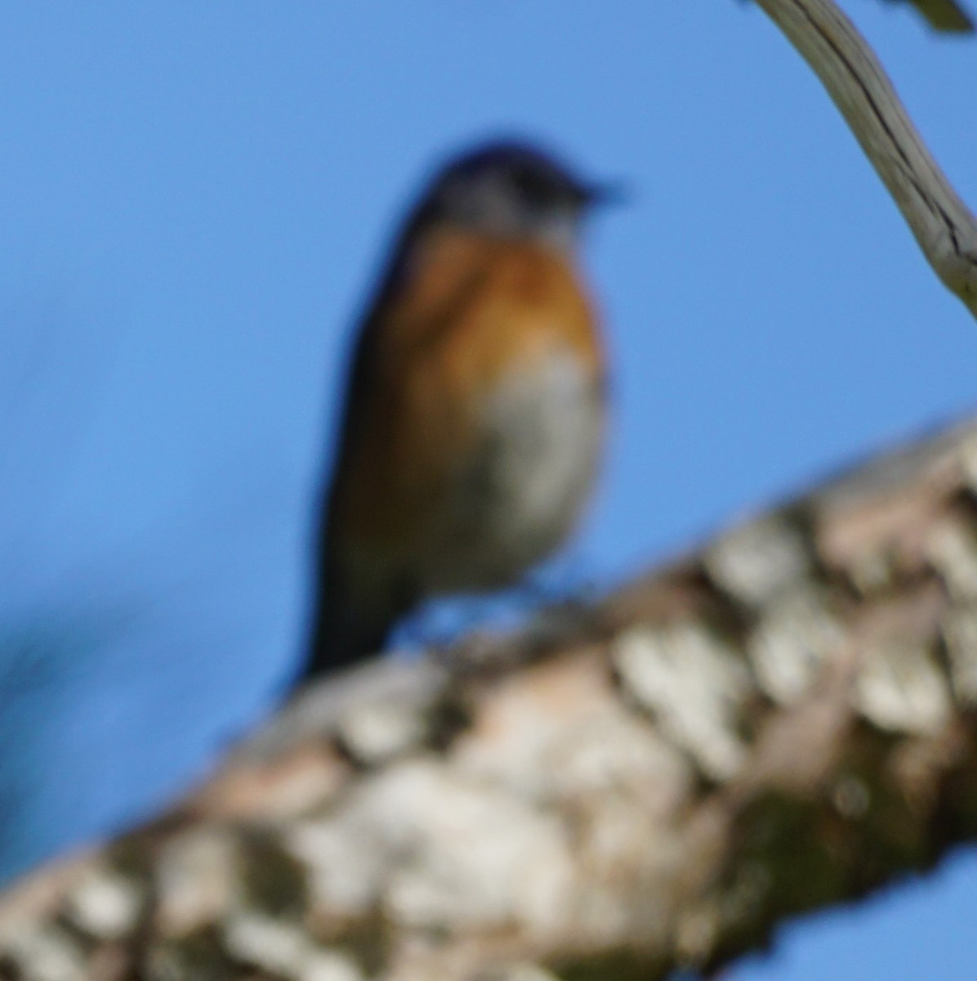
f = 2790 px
Q: What does the bird measure across? Round it.
A: 6 cm
Q: Quick one: depth of the bird? Round it.
A: 64 cm
